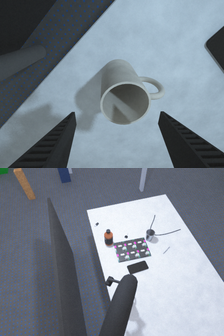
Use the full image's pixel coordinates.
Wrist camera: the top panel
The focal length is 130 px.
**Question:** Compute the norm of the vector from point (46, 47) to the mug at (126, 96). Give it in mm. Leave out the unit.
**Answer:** 798

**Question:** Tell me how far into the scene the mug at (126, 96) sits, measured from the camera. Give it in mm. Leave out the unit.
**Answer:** 251

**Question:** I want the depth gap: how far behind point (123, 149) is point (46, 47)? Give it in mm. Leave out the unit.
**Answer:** 476

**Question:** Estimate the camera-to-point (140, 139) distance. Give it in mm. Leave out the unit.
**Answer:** 360

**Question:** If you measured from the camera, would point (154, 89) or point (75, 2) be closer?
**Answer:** point (154, 89)

